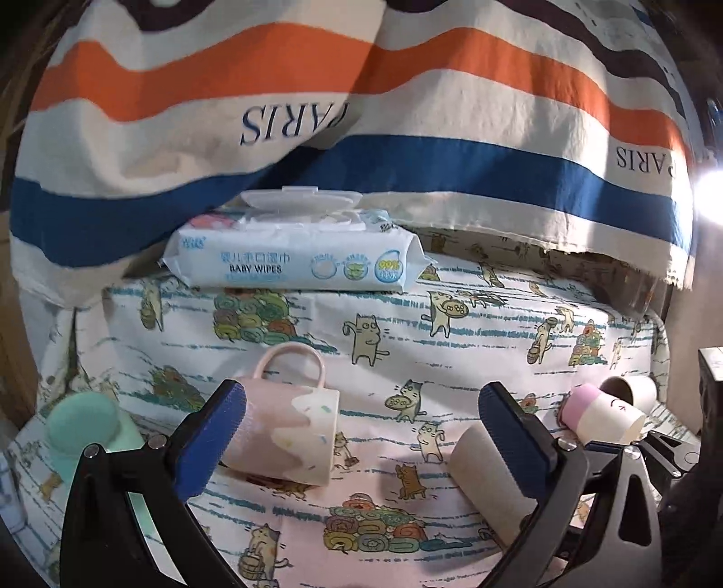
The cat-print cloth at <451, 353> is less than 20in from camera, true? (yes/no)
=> yes
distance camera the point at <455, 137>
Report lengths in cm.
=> 23.4cm
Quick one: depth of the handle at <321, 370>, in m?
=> 0.217m
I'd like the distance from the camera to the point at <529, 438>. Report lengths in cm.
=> 6.7cm
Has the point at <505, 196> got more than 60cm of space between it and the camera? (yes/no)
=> no
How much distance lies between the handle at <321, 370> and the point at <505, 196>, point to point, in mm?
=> 265mm
